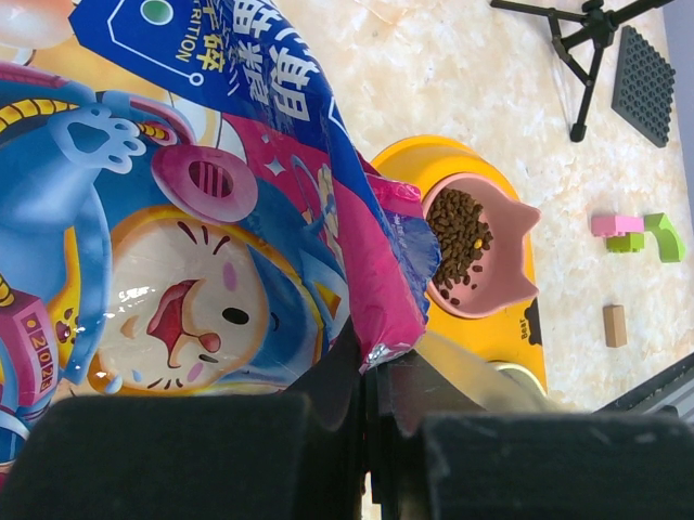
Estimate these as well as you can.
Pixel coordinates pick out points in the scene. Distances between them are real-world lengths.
distance from point (685, 269) to point (527, 102): 40 cm.
how much farther point (685, 269) is than point (273, 380): 53 cm.
camera proximity point (608, 366) vs point (298, 284): Point (298, 284).
point (527, 102)-point (95, 340) closer to camera: Point (95, 340).
point (234, 223) observed depth: 16 cm.
distance between point (95, 340) and point (298, 284): 7 cm.
point (273, 380) distance from point (234, 223): 5 cm.
